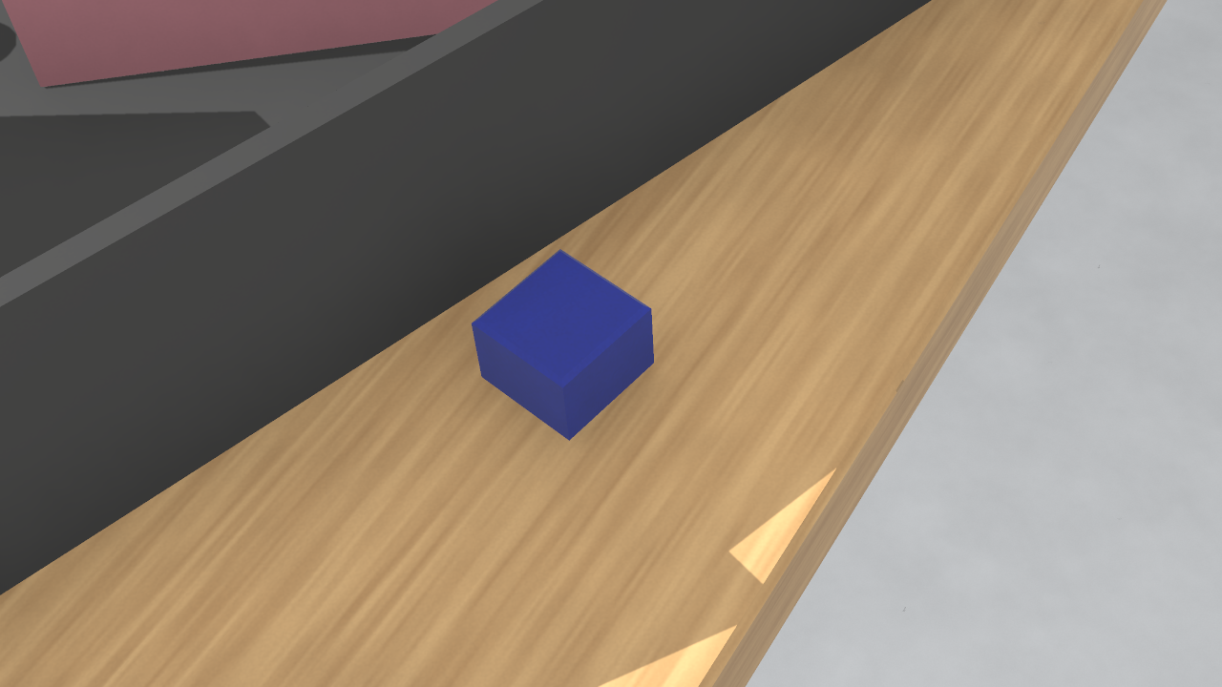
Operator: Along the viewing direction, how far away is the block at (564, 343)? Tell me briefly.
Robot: The depth is 35.0 cm.
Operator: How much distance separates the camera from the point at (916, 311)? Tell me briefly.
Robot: It's about 38.0 cm away.
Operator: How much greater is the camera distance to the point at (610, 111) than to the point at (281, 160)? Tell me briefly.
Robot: 6.3 cm, approximately.
